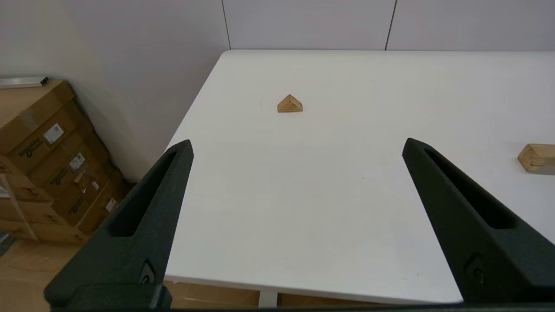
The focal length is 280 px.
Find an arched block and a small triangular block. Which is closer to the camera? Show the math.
Arched block: pixel (537, 157), depth ≈ 38.3 cm
Small triangular block: pixel (289, 104), depth ≈ 52.4 cm
Depths: 38.3 < 52.4
Answer: arched block
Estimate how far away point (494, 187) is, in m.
0.385
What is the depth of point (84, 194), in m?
1.076
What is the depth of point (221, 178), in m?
0.419
